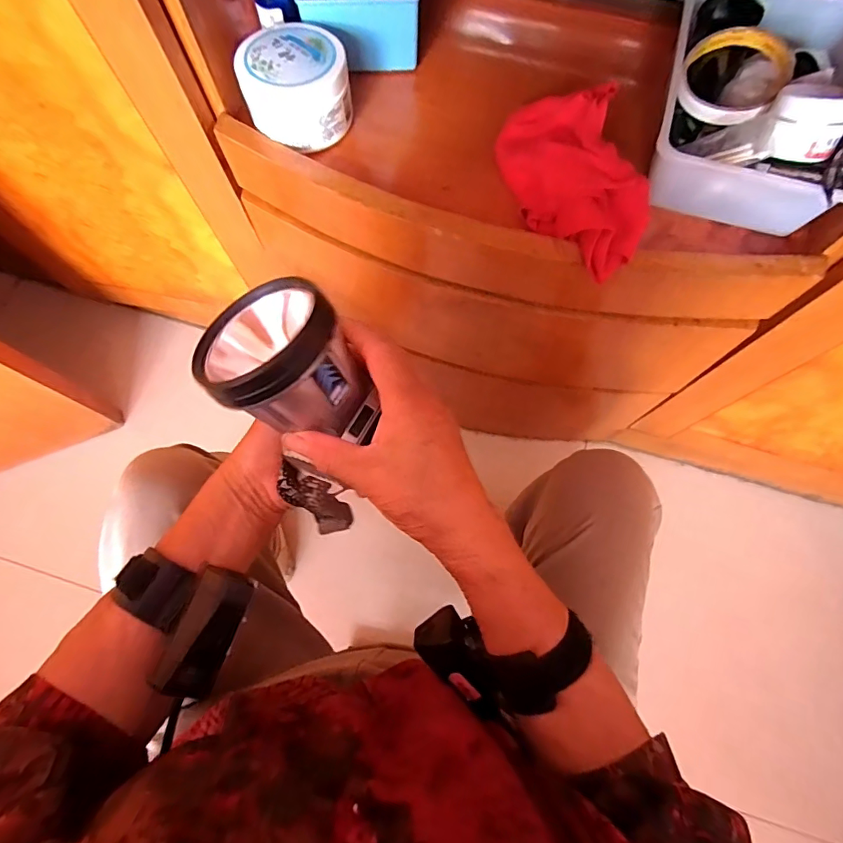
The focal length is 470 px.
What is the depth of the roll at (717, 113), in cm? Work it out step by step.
Opposite edges: (678, 76), (792, 76)
True span: about 9.7 cm
Apparent span = 792 - 678 = 114 px
Distance = focal length * true span / apparent span = 470 * 9.7 / 114 = 40.0 cm
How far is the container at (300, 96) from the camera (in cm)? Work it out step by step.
Opposite edges: (301, 23), (302, 153)
True span: about 11.8 cm
Apparent span = sqrt((302 - 301)^2 + (153 - 23)^2) = 130 px
Distance = focal length * true span / apparent span = 470 * 11.8 / 130 = 42.7 cm
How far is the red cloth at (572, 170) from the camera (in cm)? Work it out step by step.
Opposite edges: (548, 97), (606, 279)
True span: about 16.2 cm
Apparent span = sqrt((606 - 548)^2 + (279 - 97)^2) = 191 px
Distance = focal length * true span / apparent span = 470 * 16.2 / 191 = 39.9 cm
